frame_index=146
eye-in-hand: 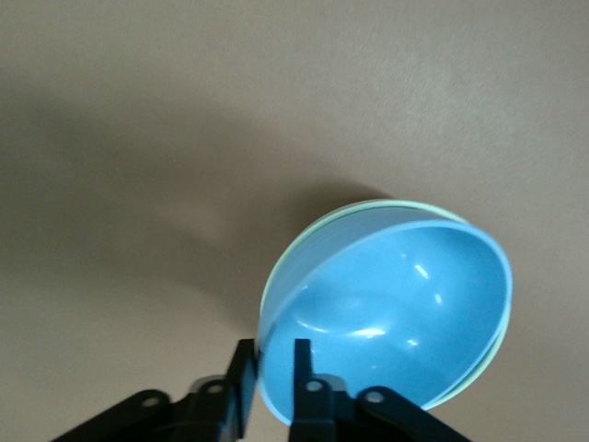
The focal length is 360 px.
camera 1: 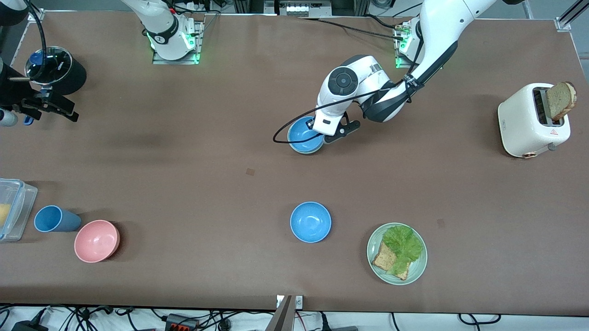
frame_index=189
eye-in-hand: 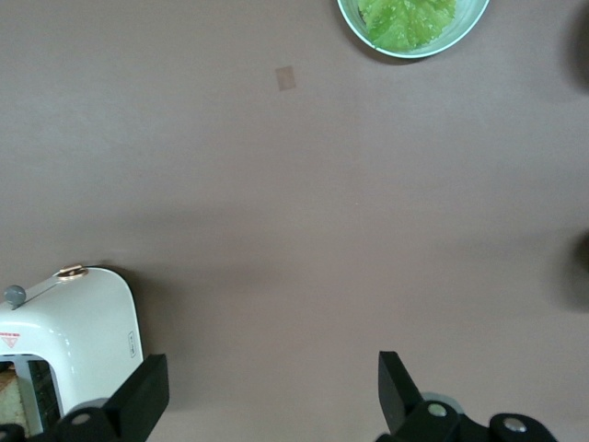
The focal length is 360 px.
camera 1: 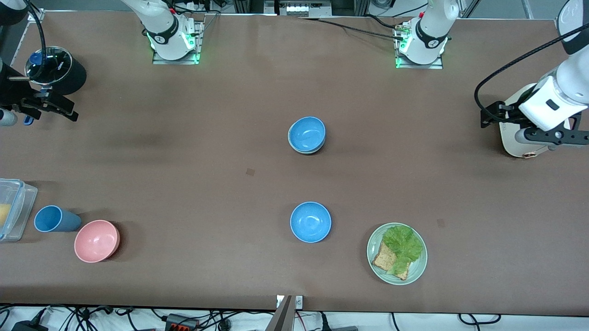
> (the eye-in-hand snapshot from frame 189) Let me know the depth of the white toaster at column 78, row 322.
0.441 m
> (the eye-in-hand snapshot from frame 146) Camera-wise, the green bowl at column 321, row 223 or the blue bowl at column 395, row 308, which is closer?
The green bowl
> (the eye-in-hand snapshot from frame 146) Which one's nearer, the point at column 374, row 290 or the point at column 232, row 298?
The point at column 374, row 290
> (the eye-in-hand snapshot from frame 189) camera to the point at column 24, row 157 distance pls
0.523 m
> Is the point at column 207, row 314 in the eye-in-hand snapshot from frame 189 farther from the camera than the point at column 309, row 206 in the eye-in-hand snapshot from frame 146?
Yes
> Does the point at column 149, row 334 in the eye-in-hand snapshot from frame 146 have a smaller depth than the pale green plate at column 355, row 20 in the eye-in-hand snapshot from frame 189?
Yes
